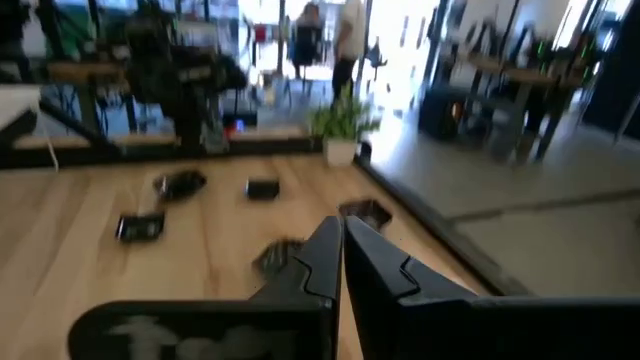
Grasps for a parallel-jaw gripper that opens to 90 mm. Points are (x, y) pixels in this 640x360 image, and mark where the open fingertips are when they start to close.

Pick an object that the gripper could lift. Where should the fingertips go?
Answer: [[243, 188], [282, 189]]

